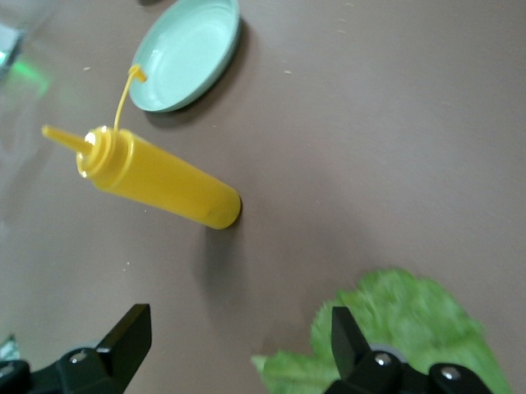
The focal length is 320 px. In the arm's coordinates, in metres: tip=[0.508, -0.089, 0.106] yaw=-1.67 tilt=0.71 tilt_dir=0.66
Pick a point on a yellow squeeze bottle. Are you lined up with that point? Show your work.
Yellow squeeze bottle: at (123, 164)
Spot straight below the gripper: (321, 315)
Offset right in the image: about -0.083 m
Offset up in the image: about 0.098 m
Image right, in the arm's axes = (cos(yaw), sin(yaw)) = (cos(-1.67), sin(-1.67)) = (-0.099, -0.995)
Image up, in the arm's axes = (-sin(yaw), cos(yaw)) = (0.995, -0.099)
Move = offset right * image right + offset up * image up = -0.083 * (-0.099, -0.995) + 0.098 * (0.995, -0.099) = (0.106, 0.073) m
Goal = tip + move = (0.508, -0.089) + (0.106, 0.073) = (0.614, -0.016) m
Distance to move = sqrt(0.106^2 + 0.073^2) = 0.129 m
Lined up (within 0.02 m)? 0.129 >= 0.02, so no
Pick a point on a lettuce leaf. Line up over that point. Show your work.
Lettuce leaf: at (404, 312)
Spot straight below the gripper: (321, 315)
Offset right in the image: about 0.064 m
Offset up in the image: about 0.000 m
Image right, in the arm's axes = (cos(yaw), sin(yaw)) = (cos(-1.67), sin(-1.67)) = (-0.099, -0.995)
Image up, in the arm's axes = (-sin(yaw), cos(yaw)) = (0.995, -0.099)
Move = offset right * image right + offset up * image up = 0.064 * (-0.099, -0.995) + 0.000 * (0.995, -0.099) = (-0.006, -0.064) m
Goal = tip + move = (0.508, -0.089) + (-0.006, -0.064) = (0.502, -0.153) m
Distance to move = sqrt((-0.006)^2 + (-0.064)^2) = 0.064 m
Lined up already (within 0.02 m)? 0.064 >= 0.02, so no
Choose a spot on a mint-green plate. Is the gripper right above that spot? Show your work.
Mint-green plate: at (185, 52)
Spot straight below the gripper: (321, 315)
Offset right in the image: about -0.176 m
Offset up in the image: about 0.366 m
Image right, in the arm's axes = (cos(yaw), sin(yaw)) = (cos(-1.67), sin(-1.67)) = (-0.099, -0.995)
Image up, in the arm's axes = (-sin(yaw), cos(yaw)) = (0.995, -0.099)
Move = offset right * image right + offset up * image up = -0.176 * (-0.099, -0.995) + 0.366 * (0.995, -0.099) = (0.382, 0.139) m
Goal = tip + move = (0.508, -0.089) + (0.382, 0.139) = (0.890, 0.050) m
Distance to move = sqrt(0.382^2 + 0.139^2) = 0.407 m
Lined up (within 0.02 m)? 0.407 >= 0.02, so no
